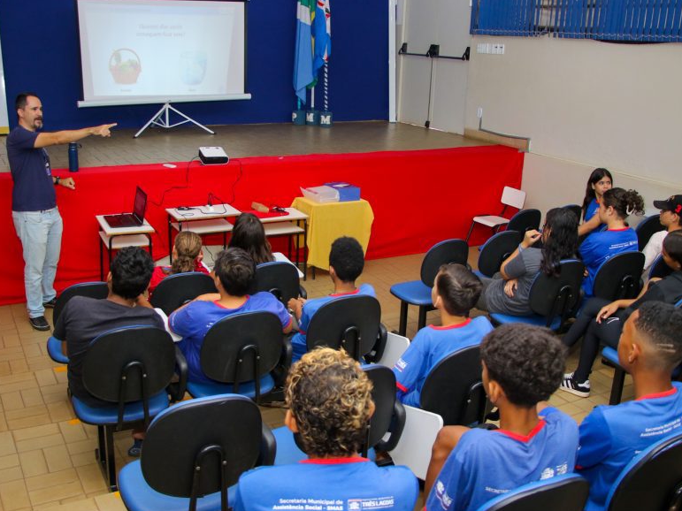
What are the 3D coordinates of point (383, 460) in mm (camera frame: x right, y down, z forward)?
(198, 953, 3100)

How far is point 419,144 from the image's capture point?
7955 mm

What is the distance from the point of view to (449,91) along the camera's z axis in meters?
9.09

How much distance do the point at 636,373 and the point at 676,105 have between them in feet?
15.8

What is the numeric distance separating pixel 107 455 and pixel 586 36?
6.19 meters

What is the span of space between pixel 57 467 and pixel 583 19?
21.0 feet

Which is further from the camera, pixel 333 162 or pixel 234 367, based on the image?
pixel 333 162

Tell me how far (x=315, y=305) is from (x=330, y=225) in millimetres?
2964

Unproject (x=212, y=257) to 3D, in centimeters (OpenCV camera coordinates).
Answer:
(-107, 2, 557)

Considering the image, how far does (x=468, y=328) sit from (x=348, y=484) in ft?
4.77

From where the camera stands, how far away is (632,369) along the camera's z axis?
92.6 inches

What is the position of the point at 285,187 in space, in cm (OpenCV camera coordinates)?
(-54, -66, 649)

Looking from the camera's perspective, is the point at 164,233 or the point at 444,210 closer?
the point at 164,233

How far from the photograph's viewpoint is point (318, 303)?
11.0 ft

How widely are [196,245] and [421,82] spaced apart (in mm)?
6467

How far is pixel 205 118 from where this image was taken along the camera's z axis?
9232mm

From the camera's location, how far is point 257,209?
6.09 meters

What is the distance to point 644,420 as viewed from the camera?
2.14 metres

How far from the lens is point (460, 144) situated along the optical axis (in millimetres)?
7995

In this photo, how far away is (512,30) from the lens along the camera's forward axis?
7784 millimetres

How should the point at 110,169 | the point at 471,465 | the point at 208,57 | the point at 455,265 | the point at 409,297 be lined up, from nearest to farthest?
the point at 471,465 < the point at 455,265 < the point at 409,297 < the point at 110,169 < the point at 208,57

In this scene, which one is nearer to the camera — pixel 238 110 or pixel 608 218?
pixel 608 218

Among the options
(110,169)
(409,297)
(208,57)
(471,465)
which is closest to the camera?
(471,465)
